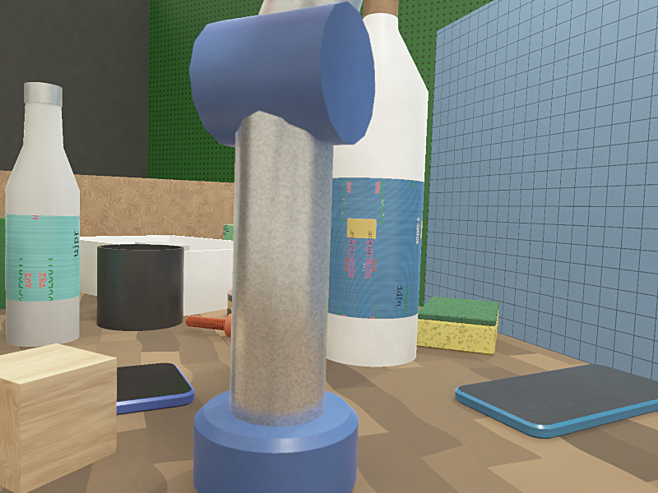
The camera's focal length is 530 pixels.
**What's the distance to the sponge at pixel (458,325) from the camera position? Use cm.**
48.9 cm

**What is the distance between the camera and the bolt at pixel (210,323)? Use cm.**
51.9 cm

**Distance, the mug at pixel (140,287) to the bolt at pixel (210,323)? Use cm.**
8.1 cm

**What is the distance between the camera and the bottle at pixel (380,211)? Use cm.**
42.5 cm

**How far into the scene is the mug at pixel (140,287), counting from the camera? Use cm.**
52.8 cm

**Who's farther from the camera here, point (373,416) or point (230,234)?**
point (230,234)

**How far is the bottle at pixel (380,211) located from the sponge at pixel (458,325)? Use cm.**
14.4 cm

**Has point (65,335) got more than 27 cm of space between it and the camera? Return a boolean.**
true

